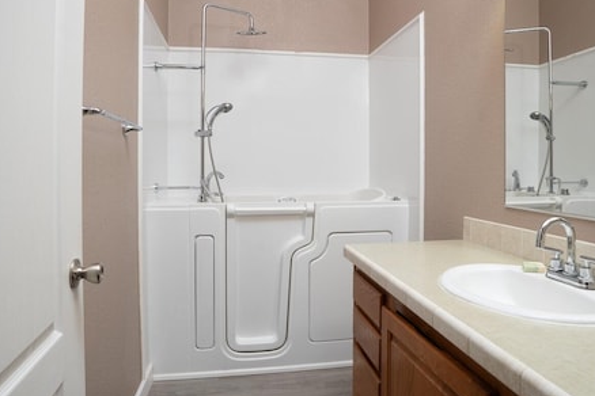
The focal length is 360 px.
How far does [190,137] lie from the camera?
2601 mm

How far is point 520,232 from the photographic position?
1.31 m

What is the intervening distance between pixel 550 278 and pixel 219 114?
2.19 meters

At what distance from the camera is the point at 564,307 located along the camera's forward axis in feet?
3.24

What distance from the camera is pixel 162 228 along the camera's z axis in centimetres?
200

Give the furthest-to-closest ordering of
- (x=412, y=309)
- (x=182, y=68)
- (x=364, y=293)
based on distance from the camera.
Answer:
1. (x=182, y=68)
2. (x=364, y=293)
3. (x=412, y=309)

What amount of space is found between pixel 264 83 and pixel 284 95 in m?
0.18

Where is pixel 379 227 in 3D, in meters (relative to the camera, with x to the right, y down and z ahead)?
(0.48, 0.17, 2.17)

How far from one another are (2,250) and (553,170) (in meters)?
1.46

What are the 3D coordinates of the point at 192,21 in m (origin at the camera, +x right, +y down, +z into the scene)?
(-0.76, -1.28, 2.52)

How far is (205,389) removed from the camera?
2006 millimetres

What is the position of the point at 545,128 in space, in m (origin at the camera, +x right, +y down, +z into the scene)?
(0.85, -0.24, 1.23)

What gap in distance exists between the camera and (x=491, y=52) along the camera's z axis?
4.65 ft

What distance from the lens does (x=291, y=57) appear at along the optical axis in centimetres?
268

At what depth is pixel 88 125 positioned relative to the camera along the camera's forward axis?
1.17 meters

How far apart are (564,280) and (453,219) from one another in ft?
2.36

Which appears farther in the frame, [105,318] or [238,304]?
[238,304]

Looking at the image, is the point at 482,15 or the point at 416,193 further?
the point at 416,193

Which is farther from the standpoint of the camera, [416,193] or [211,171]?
[211,171]

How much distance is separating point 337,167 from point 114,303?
5.97 ft

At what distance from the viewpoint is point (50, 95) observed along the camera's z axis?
64cm

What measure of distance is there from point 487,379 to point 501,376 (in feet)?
0.40

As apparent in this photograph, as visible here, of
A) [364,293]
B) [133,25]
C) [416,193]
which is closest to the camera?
[364,293]
